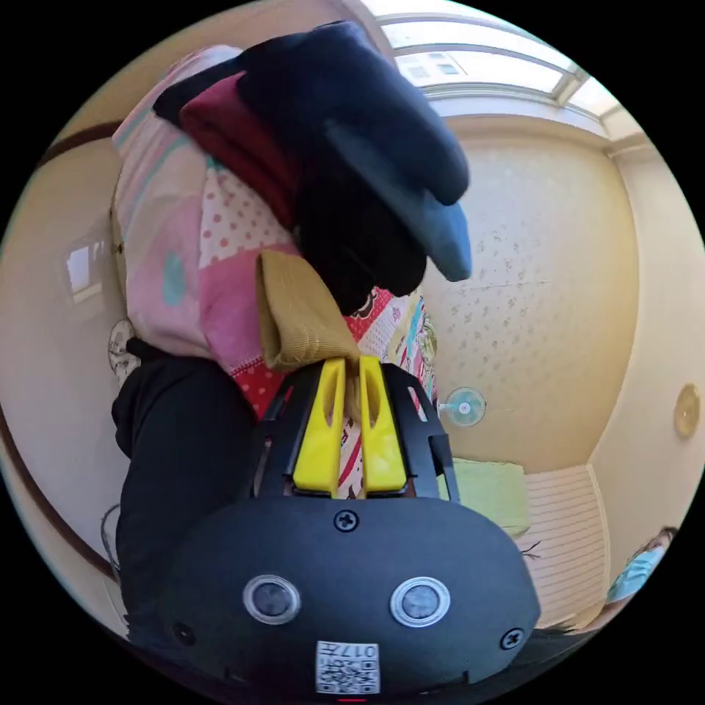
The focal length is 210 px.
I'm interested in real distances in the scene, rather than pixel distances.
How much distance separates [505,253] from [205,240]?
1854 millimetres

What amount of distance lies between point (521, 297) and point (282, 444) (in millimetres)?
1955

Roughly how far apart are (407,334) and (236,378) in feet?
2.837

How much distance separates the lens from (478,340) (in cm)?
161.7

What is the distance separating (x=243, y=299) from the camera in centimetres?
21.0

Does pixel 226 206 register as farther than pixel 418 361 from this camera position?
No

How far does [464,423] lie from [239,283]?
1.862 m

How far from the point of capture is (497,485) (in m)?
1.794

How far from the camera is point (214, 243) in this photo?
0.563 feet

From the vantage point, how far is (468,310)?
1.542 meters

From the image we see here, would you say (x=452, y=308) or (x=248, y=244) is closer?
(x=248, y=244)

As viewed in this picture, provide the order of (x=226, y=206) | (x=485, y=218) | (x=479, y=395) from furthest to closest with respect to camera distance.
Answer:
(x=479, y=395) → (x=485, y=218) → (x=226, y=206)

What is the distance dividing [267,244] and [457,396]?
1.857m

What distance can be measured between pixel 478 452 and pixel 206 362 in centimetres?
276.2

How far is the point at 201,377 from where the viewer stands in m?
0.194

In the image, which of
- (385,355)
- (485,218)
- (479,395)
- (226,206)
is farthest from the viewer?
(479,395)

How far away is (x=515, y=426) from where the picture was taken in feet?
5.876

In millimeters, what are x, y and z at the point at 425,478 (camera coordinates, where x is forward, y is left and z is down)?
(62, -24, 41)

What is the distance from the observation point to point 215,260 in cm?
17.8

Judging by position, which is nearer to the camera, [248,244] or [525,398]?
[248,244]

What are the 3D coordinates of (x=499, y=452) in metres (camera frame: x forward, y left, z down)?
(1.994, -1.733, 1.112)

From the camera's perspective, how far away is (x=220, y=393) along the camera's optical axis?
208 mm

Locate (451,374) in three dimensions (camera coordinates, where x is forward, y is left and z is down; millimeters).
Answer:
(1838, -909, 137)
